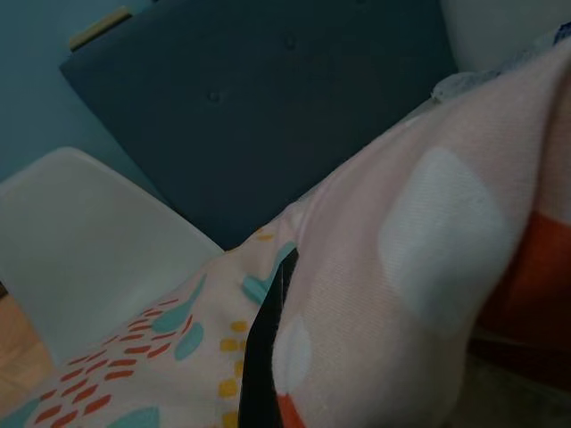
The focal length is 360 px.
Can you see whether point (439, 253) or point (340, 121) is farther from the camera?

Point (340, 121), by depth.

Can you see whether point (518, 173) or point (426, 28) is farther from the camera?

Point (426, 28), by depth.

Can you see whether point (110, 392) or point (186, 213) is farther from the camera?

Point (186, 213), by depth.

how far is it point (186, 213) to point (110, 392)

Approximately 0.726 metres.

How much distance separates the camera from point (414, 20)?

0.874 metres from the camera.

What's the distance between point (518, 173) and point (340, 121)?

I'd say 0.853 metres.

What's the straight distance from point (414, 20) over to point (426, 28)?

Somewhere around 0.043 metres.

